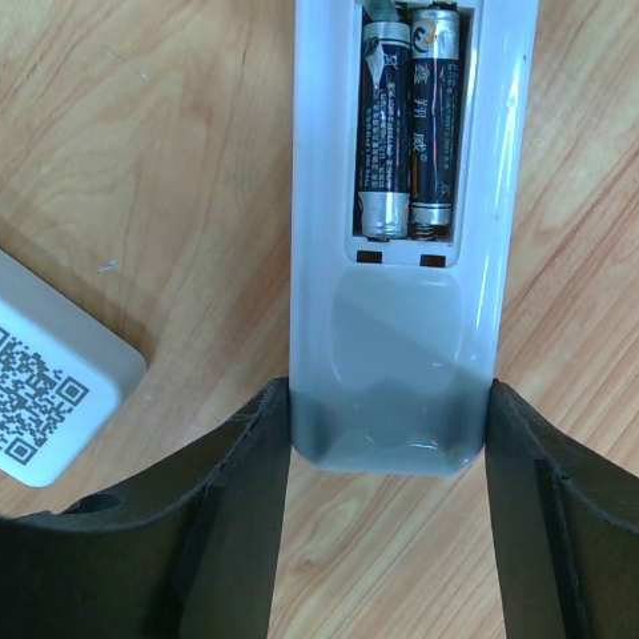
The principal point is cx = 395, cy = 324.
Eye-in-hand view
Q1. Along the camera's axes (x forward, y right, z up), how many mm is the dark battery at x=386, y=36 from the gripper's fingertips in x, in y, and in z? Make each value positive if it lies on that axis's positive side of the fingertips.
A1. -38, 0, 74

